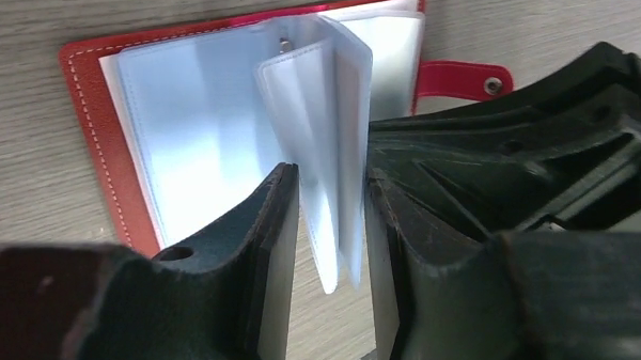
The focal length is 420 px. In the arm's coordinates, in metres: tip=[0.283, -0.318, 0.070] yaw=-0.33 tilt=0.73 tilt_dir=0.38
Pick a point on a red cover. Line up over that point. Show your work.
Red cover: at (462, 80)
Going straight down, the gripper lands at: (313, 158)
Error right in the picture ≈ 0.104 m
Error up in the picture ≈ 0.006 m
Picture right, in the arm's axes = (cos(yaw), sin(yaw)) = (cos(-0.33), sin(-0.33)) = (0.946, -0.324)
Picture up, in the arm's axes = (-sin(yaw), cos(yaw)) = (0.324, 0.946)
Move = error right × picture right + error up × picture up = 0.104 × (0.946, -0.324) + 0.006 × (0.324, 0.946) = (0.100, -0.028) m
Target = tip + move = (0.283, -0.318) + (0.100, -0.028) = (0.383, -0.346) m
Length of the move = √(0.100² + (-0.028)²) = 0.104 m
Already lined up (within 0.02 m)? 0.104 ≥ 0.02, so no
